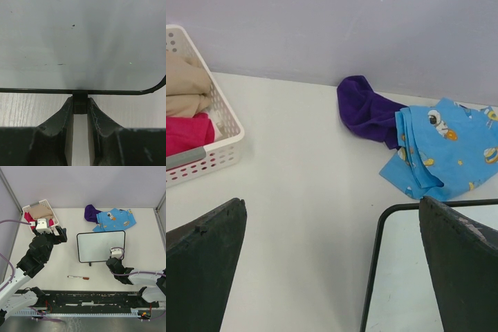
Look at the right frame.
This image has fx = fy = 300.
Query: Figure out whether the white slatted basket at (192, 158) or the board at (397, 277) is nearer the camera.
Result: the board
Query: What is the depth separation between the point at (351, 245) and the point at (486, 124), the farther of the two?
Result: 20.2 centimetres
Query: What depth does the camera see the point at (301, 18) at?
Result: 56.2 centimetres
Query: Which is nearer in depth, the point at (262, 78) or the point at (402, 227)?
Result: the point at (402, 227)
Query: What's the camera's distance to the point at (335, 18)?
Result: 56.8 centimetres
Query: From where this photo was taken, how far away is the point at (365, 62)?
Result: 65.9 centimetres
